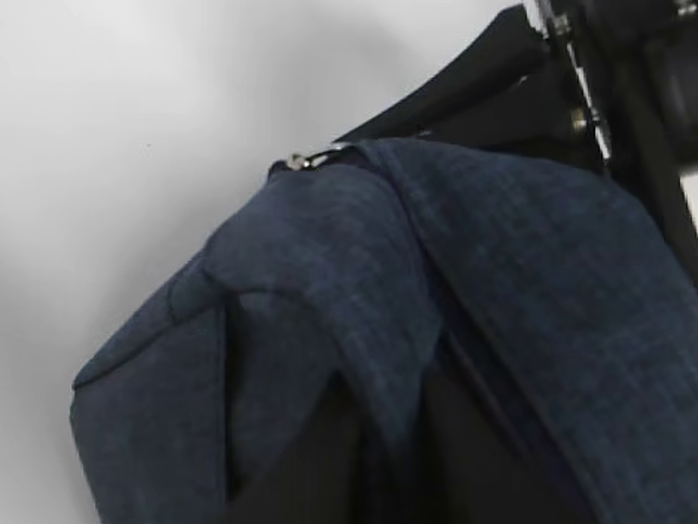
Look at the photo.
In the comparison between the spot at 338,118 and the spot at 33,411, the closer to the camera is the spot at 33,411.
The range from the camera to the spot at 292,100 is 35.4 cm.
The range from the camera to the spot at 87,289 is 31.6 cm.
The spot at 338,118 and the spot at 292,100 are 2.4 cm apart.
The depth of the spot at 115,301 is 31.4 cm.
Looking through the camera, the spot at 0,98 is about 32.9 cm away.
The z-distance from the camera to the spot at 246,5 is 36.1 cm.
